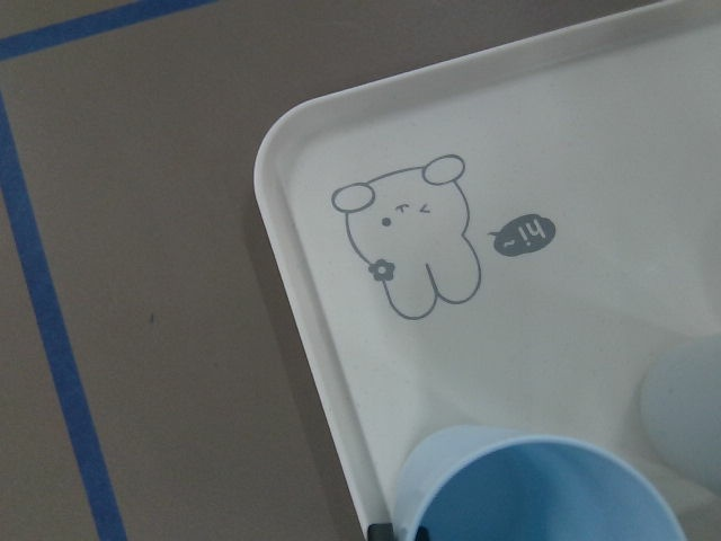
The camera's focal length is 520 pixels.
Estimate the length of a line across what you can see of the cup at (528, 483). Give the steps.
Physical size ≈ 8.6 cm
Edges: (398, 483), (649, 483)
Size in pixels = 649 − 398 = 251 px
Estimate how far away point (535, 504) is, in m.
0.202
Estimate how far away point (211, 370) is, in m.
0.212
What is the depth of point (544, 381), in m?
0.218
